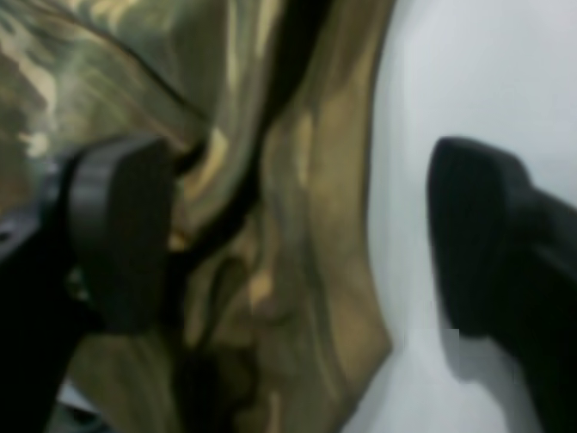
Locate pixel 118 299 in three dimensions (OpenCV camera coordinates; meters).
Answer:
(-0.032, 0.016, 0.090)

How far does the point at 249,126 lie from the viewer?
15.0 centimetres

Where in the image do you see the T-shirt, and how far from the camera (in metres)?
(105, 34), 0.189 metres

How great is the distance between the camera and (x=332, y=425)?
146 millimetres

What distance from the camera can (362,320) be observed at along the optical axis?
14.0 cm

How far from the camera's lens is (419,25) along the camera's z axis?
0.13m

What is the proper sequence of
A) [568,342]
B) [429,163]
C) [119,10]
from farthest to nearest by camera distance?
1. [119,10]
2. [429,163]
3. [568,342]

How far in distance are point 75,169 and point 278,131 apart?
77mm

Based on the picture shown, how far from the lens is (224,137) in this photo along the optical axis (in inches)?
6.32

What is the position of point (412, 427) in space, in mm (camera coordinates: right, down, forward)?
(35, 60, 135)

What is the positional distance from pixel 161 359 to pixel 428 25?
0.14m

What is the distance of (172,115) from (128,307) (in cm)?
10.2

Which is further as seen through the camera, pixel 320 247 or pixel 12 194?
pixel 12 194

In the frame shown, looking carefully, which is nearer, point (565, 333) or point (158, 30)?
point (565, 333)

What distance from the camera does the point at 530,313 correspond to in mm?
75

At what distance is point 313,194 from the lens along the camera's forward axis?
145 millimetres

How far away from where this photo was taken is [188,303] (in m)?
0.18
